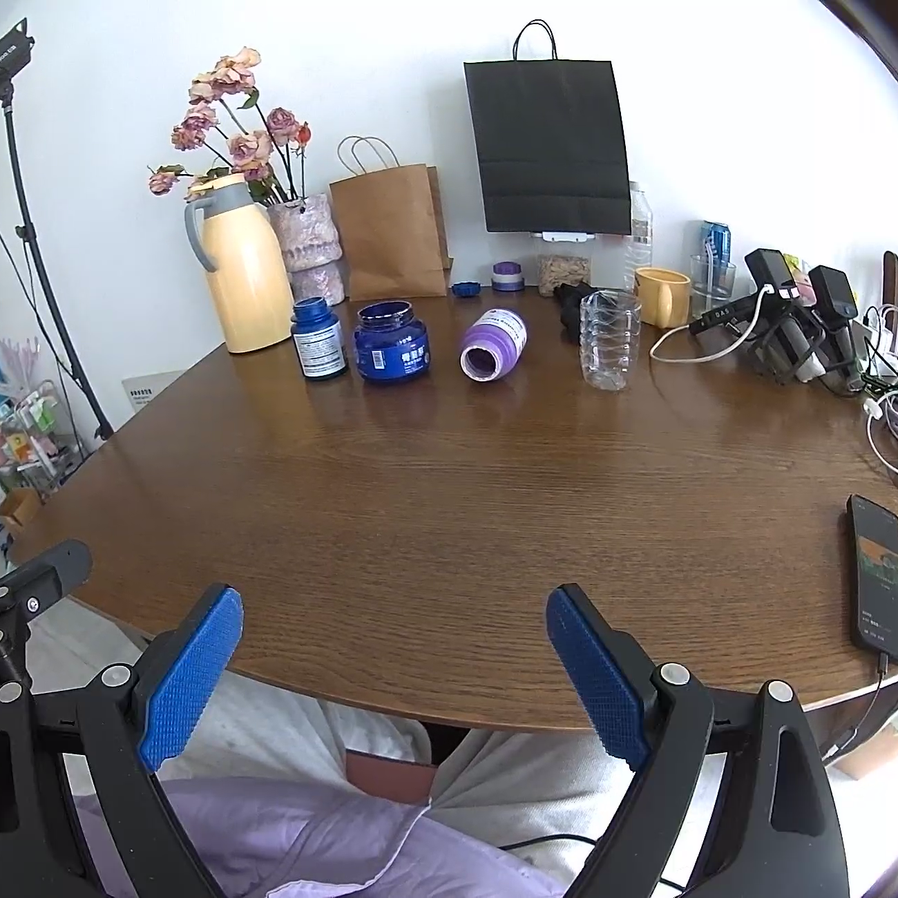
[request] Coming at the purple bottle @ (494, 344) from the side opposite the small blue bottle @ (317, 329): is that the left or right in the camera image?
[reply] Right
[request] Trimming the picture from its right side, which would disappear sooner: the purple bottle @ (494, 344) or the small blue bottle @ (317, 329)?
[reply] The purple bottle
